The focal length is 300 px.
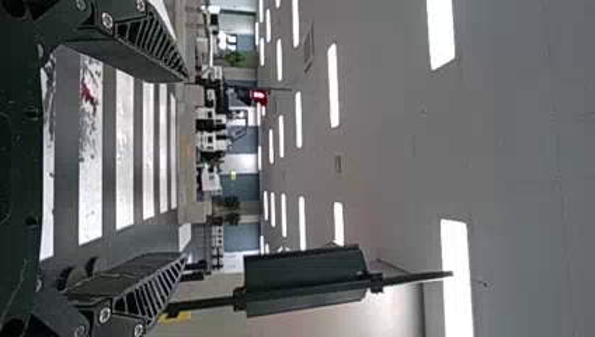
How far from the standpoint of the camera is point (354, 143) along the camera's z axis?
3.844m

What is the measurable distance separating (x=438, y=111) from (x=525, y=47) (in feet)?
2.438

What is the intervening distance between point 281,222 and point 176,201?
354.1 cm

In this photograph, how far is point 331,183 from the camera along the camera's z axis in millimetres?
4695

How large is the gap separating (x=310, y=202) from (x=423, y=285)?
11.385 ft

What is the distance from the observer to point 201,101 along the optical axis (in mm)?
6733

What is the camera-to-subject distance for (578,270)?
4.613ft

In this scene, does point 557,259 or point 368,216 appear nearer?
point 557,259

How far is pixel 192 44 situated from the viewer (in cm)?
751.8

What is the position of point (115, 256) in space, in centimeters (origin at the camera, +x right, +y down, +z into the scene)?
(-168.3, 82.6, 278.0)

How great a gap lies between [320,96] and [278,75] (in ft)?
13.123

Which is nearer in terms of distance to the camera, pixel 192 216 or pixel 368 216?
pixel 368 216

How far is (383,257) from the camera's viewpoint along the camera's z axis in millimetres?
3193

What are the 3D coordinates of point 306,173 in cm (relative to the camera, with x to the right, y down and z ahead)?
(16.9, 13.3, 613.7)

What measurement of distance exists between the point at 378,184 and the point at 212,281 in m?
1.912

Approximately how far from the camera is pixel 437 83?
2326mm

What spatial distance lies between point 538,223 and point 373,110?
2022 mm

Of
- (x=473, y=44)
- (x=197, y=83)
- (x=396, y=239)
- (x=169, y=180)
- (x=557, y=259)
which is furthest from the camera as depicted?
(x=197, y=83)

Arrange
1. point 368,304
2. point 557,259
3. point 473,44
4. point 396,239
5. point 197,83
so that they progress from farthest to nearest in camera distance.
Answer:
point 197,83
point 396,239
point 368,304
point 473,44
point 557,259

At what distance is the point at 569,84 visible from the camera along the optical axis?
4.688 feet

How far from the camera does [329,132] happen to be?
4770 millimetres

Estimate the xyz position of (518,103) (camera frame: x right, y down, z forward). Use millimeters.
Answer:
(1229, -356, 1679)

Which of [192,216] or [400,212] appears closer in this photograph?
[400,212]
